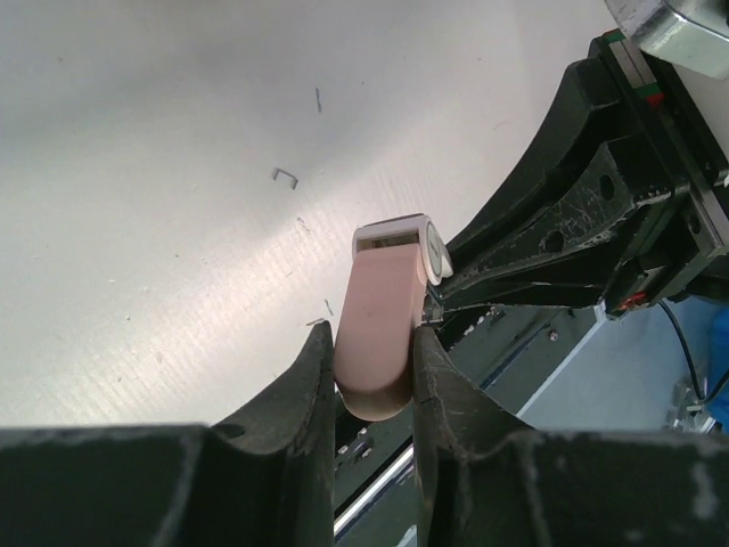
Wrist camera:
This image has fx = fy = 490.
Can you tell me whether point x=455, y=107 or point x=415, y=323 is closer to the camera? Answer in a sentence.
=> Measured from the camera, the closer of point x=455, y=107 and point x=415, y=323 is point x=415, y=323.
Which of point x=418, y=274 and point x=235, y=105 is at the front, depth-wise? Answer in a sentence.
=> Depth-wise, of point x=418, y=274 and point x=235, y=105, the nearer is point x=418, y=274.
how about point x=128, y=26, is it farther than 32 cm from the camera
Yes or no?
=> no
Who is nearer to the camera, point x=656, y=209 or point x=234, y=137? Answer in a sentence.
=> From the camera's viewpoint, the closer of point x=656, y=209 and point x=234, y=137 is point x=656, y=209.
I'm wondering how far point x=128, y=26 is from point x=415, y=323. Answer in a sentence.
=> The Euclidean distance from point x=415, y=323 to point x=128, y=26 measures 18.2 cm.
